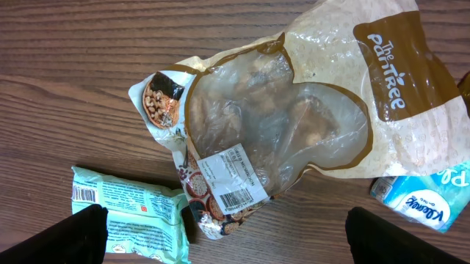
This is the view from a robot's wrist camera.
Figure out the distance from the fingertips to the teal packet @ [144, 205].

About 137 millimetres from the teal packet @ [144, 205].

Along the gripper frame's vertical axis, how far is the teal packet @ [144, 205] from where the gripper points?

It's 73 millimetres down in the gripper's frame.

